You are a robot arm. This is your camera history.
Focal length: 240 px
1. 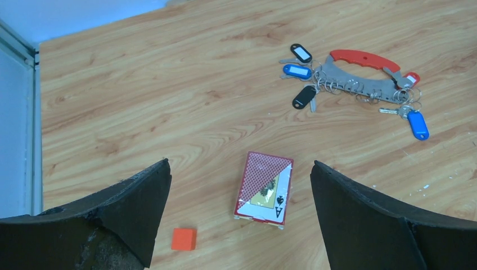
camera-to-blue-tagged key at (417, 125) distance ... 36.4 centimetres
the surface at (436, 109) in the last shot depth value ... 37.8 centimetres
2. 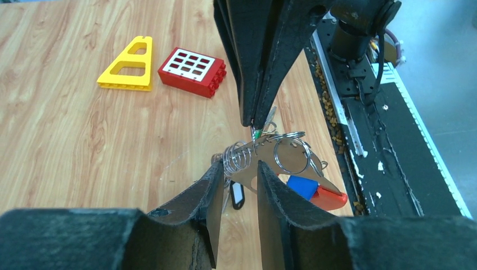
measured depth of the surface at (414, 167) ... 34.4 centimetres
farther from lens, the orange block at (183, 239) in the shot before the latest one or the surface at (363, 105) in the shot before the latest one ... the surface at (363, 105) in the shot before the latest one
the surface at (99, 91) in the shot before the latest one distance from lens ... 42.4 centimetres
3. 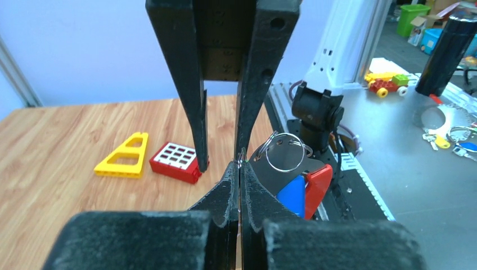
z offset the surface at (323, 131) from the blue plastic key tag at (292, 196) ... 31.5 centimetres
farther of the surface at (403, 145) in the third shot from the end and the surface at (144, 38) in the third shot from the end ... the surface at (144, 38) in the third shot from the end
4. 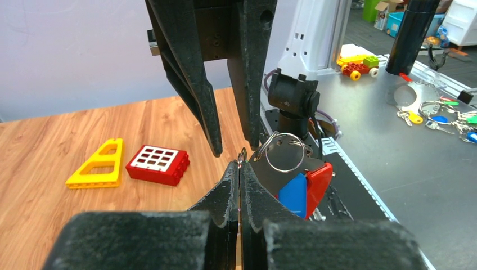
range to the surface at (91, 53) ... 63.4 centimetres
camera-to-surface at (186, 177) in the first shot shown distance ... 35.6 centimetres
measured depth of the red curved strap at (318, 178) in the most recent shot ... 17.9 centimetres
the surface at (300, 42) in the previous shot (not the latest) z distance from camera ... 70.5 centimetres
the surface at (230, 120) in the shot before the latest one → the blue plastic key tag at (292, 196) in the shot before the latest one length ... 47.5 centimetres
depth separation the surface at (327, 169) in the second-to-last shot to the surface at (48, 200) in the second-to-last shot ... 26.0 centimetres
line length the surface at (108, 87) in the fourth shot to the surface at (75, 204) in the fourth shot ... 39.2 centimetres
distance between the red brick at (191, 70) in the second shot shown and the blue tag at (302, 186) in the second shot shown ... 29.1 centimetres
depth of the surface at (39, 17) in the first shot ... 45.1 centimetres
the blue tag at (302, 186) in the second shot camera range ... 19.6 centimetres
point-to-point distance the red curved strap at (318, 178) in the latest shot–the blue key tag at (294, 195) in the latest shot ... 2.7 centimetres
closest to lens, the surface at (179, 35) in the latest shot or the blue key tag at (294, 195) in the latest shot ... the surface at (179, 35) in the latest shot
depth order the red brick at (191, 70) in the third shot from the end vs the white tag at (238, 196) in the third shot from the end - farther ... the red brick
